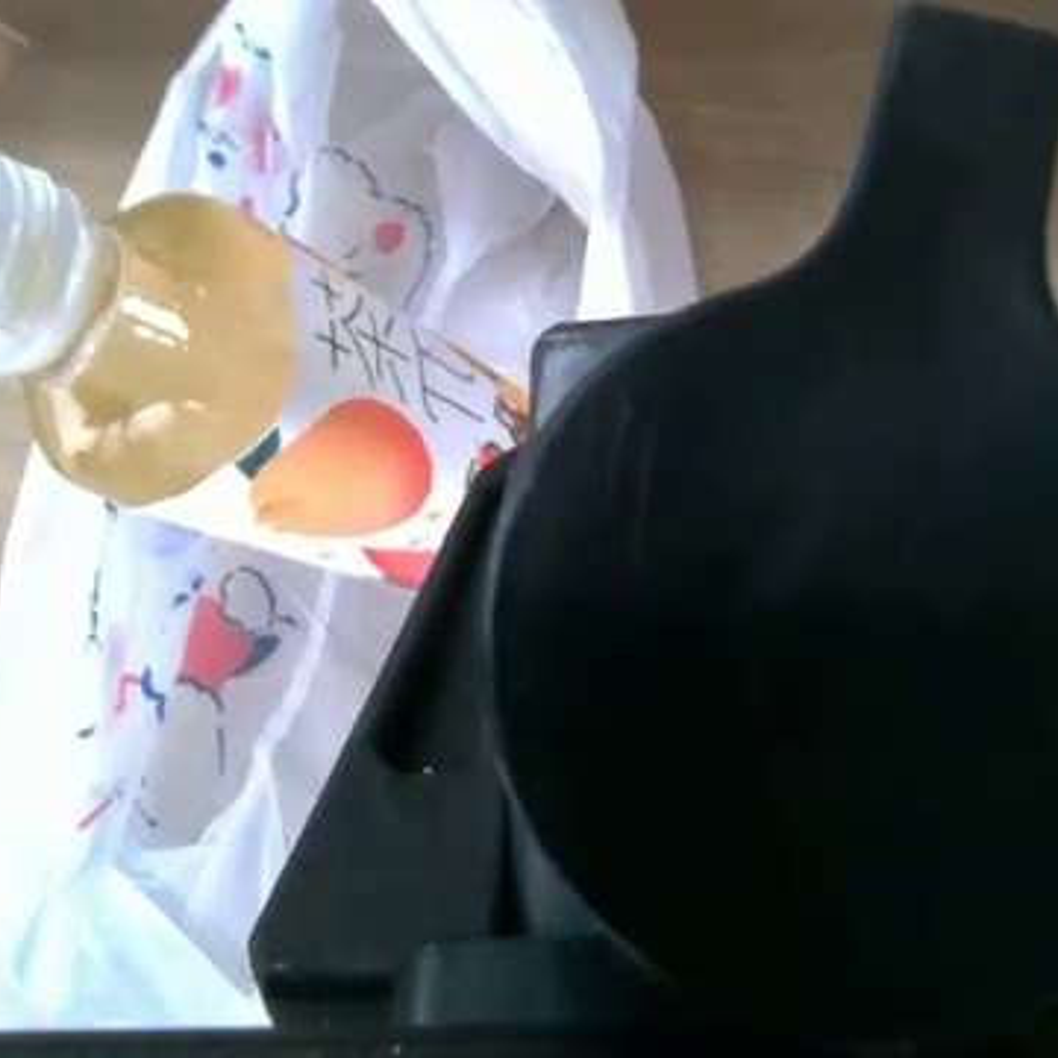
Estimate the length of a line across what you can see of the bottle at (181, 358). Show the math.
Physical span ≈ 6.5 cm
Opposite edges: (103, 495), (257, 227)
Apparent span = √((257 - 103)² + (495 - 227)²) = 309 px
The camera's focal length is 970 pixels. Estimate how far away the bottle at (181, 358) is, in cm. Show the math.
Distance = focal length × physical span / apparent span = 970 × 6.5 / 309 = 20.4 cm
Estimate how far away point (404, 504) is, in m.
0.234
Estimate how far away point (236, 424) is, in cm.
20.0
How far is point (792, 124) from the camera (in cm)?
30.2
